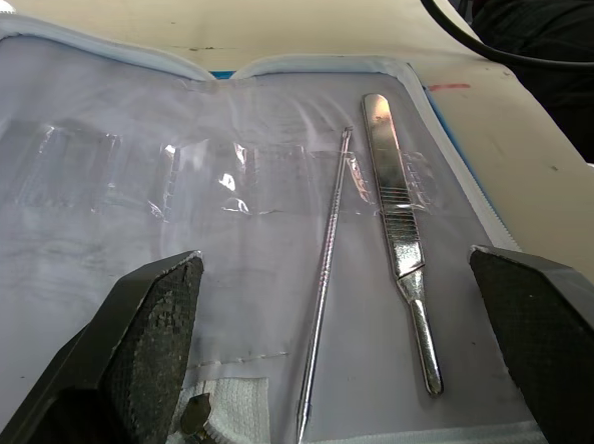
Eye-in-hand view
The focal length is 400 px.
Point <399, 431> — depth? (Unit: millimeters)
76 millimeters.
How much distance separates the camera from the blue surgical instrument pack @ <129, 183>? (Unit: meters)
0.116 meters.
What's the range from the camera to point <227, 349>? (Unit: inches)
3.5 inches.
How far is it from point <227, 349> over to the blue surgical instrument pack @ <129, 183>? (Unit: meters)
0.059 meters.
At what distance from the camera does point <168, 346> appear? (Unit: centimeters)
7.4 centimeters.
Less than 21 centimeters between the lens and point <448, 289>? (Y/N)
Y.
